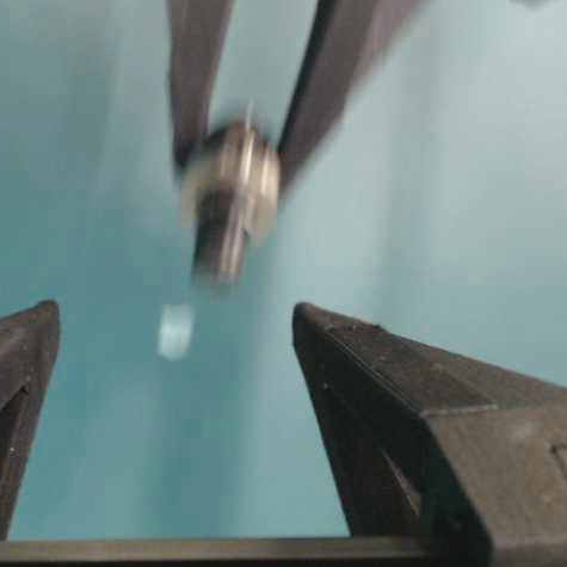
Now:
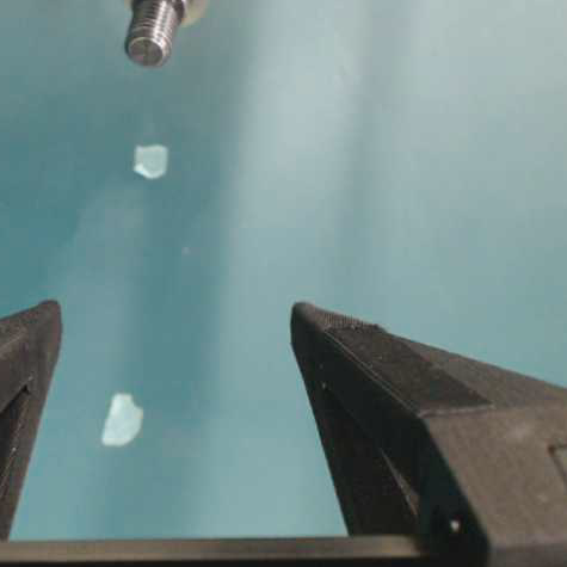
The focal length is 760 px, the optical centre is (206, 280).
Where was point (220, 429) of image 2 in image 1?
out of view
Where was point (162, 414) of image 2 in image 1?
out of view
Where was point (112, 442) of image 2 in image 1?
out of view
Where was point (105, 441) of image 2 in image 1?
out of view
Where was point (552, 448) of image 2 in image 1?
on the gripper
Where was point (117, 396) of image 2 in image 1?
hidden
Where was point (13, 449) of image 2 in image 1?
on the gripper
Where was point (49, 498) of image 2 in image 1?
out of view
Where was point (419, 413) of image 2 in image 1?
on the gripper
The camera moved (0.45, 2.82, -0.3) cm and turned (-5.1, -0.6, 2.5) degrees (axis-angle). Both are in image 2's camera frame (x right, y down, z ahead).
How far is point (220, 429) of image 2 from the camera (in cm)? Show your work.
Same point in image 1: out of view, so can't triangulate
Depth by eye ≈ 25.9 cm
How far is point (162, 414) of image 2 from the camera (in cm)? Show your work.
Same point in image 1: out of view, so can't triangulate
Depth by eye ≈ 25.6 cm
